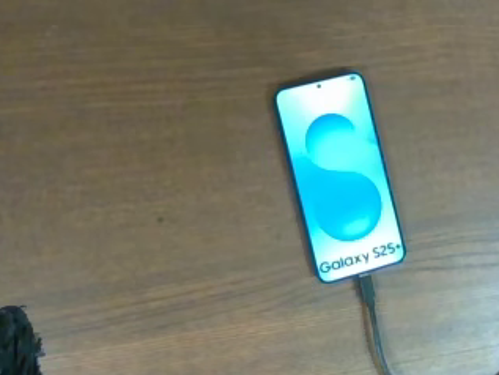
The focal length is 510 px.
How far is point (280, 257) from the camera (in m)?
0.41
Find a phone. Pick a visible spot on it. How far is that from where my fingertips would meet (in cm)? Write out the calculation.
Where the fingertips would meet: at (282, 339), depth ≈ 9.5 cm
Phone: at (323, 107), depth ≈ 40.6 cm
Forward = object depth − fingertip depth = 40.6 − 9.5 = 31.1 cm
Right of the fingertips ≈ 2.9 cm
Down from the fingertips ≈ -7.4 cm
Total distance = √(forward² + right² + down²) = √(31.1² + 2.9² + (-7.4)²) = 32.1 cm
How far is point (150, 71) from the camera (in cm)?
39.3
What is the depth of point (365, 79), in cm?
42.2
